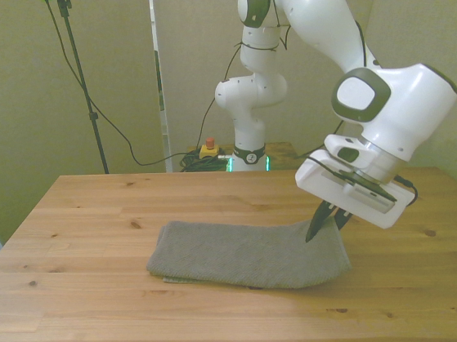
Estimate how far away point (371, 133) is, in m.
0.53
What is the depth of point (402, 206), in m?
0.57
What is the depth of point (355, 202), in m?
0.58
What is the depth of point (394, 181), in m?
0.56
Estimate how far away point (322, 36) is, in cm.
65.1
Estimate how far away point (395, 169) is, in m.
0.52
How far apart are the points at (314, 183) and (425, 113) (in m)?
0.19
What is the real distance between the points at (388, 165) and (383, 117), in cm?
7.7
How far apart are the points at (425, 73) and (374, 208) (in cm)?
22.8
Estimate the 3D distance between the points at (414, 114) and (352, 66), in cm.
24.1
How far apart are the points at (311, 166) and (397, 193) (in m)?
0.16
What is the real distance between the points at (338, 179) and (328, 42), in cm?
30.1
